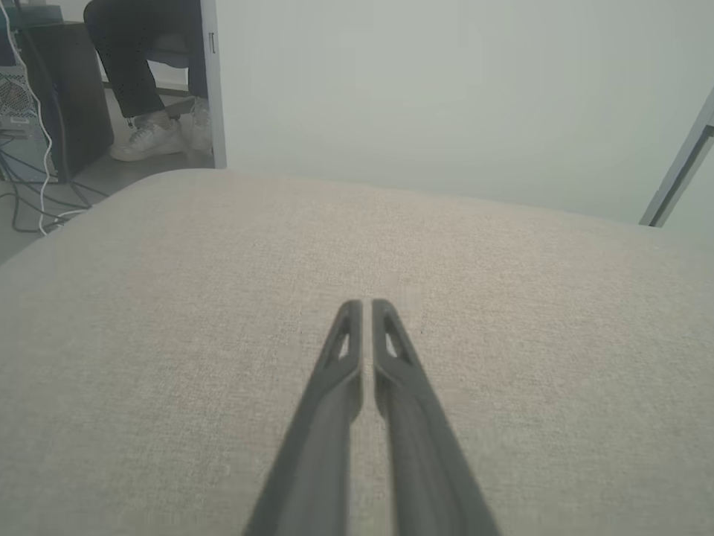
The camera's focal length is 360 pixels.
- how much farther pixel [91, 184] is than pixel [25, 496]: 122.6 centimeters
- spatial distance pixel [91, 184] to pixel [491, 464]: 165.3 centimeters
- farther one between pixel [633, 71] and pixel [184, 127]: Pixel [184, 127]
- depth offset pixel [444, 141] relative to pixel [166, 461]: 58.6 centimeters
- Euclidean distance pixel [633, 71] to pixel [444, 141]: 36.3 centimeters
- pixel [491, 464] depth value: 18.5 centimeters
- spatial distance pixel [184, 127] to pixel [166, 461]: 186.2 centimeters
